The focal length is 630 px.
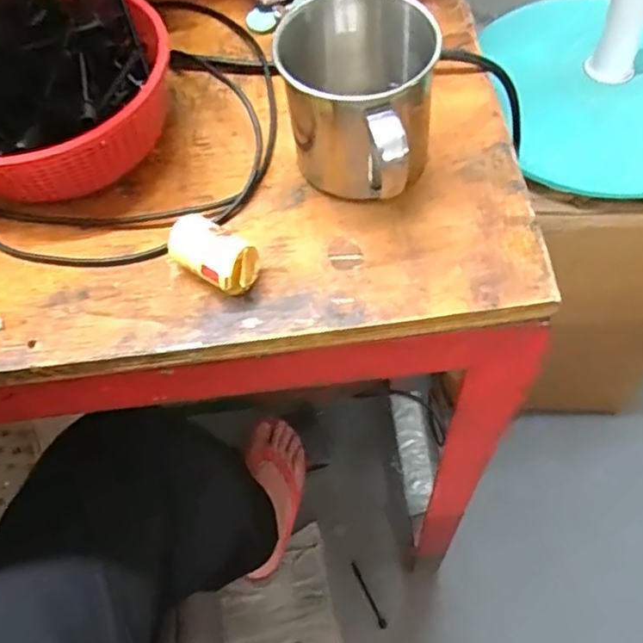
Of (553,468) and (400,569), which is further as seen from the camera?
(553,468)

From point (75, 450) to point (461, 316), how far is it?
15.10 inches

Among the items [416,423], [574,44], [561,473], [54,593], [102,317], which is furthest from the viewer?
[561,473]

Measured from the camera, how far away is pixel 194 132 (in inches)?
14.39

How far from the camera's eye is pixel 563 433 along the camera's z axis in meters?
1.018

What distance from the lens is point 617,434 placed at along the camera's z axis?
98.9 centimetres

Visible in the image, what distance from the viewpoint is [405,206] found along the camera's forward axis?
32.7 centimetres

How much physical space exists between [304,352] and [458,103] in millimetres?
169

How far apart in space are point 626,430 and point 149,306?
0.911 meters

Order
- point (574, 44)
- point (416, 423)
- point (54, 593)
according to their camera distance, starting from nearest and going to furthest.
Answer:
point (54, 593), point (574, 44), point (416, 423)

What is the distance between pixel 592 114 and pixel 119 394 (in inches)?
25.63

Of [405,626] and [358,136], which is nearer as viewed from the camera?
[358,136]

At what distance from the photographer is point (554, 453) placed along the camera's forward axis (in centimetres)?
101.4

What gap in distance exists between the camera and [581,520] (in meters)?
0.959

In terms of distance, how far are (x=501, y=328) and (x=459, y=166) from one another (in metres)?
0.093

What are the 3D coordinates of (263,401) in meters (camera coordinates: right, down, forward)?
(-0.086, 0.121, 0.950)

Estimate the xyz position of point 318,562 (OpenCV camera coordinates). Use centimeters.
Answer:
(-0.4, 35.3, 90.6)

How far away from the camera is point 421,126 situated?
0.321 m

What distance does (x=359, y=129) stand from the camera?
0.327 meters

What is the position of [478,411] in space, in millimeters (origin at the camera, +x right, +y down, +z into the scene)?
(100, 58, 396)

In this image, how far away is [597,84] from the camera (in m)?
0.723

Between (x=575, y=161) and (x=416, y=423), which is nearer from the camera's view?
(x=575, y=161)

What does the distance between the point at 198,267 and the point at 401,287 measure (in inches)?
3.69
